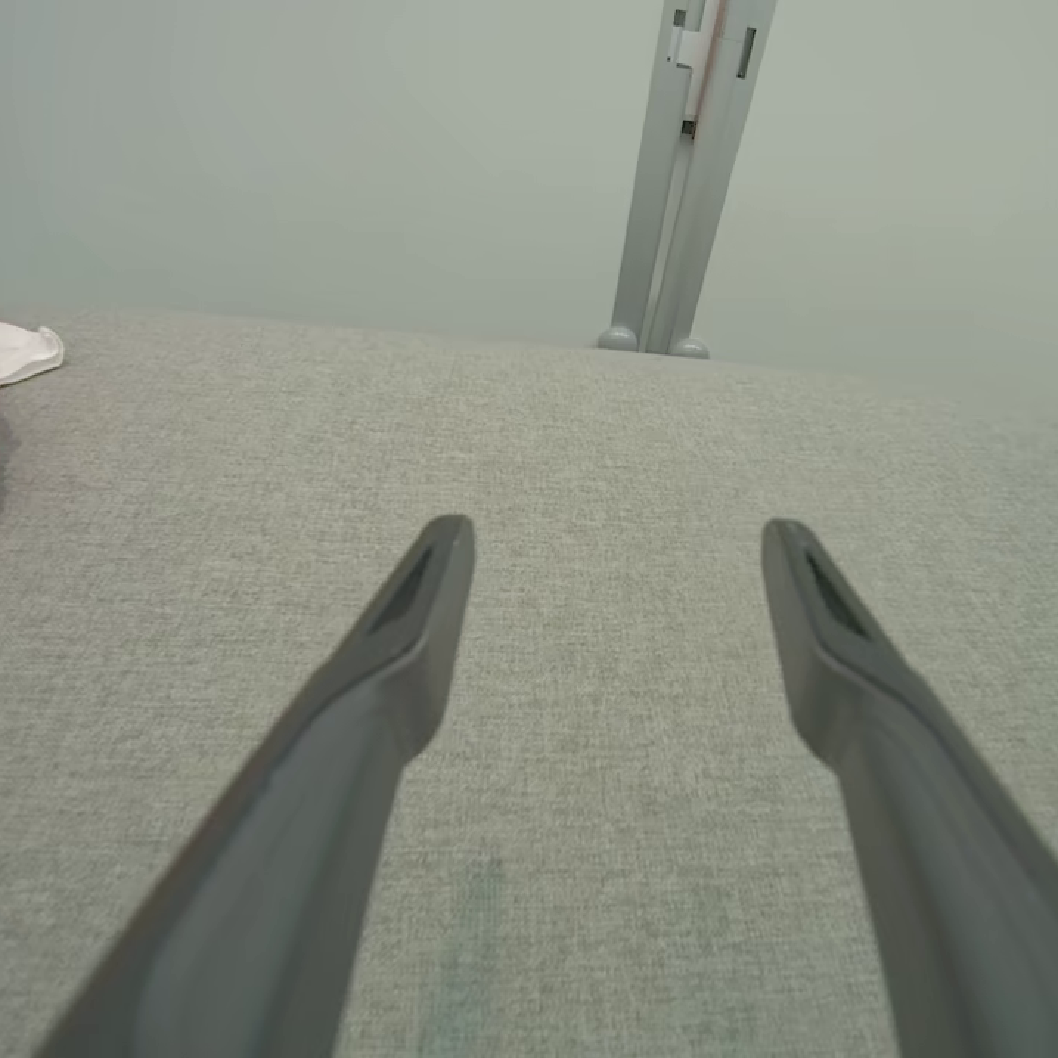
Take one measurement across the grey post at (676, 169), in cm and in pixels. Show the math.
True size: about 8.0 cm
Edges: (638, 162), (729, 179)
Apparent size = sqrt((729 - 638)^2 + (179 - 162)^2) = 93 px
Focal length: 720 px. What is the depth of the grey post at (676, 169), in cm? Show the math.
Distance from the camera = focal length * true size / apparent size = 720 * 8.0 / 93 = 61.9 cm
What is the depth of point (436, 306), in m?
0.675
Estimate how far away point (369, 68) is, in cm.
55.1
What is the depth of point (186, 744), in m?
0.169
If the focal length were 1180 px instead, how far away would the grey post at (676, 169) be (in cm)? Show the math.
Distance from the camera = focal length * true size / apparent size = 1180 * 8.0 / 93 = 101.5 cm
